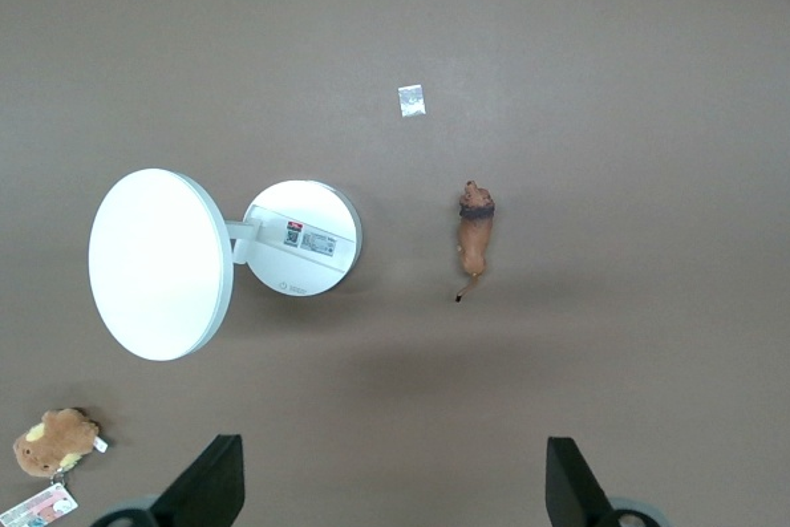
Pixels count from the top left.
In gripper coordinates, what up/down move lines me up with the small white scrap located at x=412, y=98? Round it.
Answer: Up: 0.19 meters
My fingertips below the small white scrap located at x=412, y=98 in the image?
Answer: Yes
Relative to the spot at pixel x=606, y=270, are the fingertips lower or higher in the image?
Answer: Lower
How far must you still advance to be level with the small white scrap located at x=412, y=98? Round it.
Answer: Around 0.38 meters
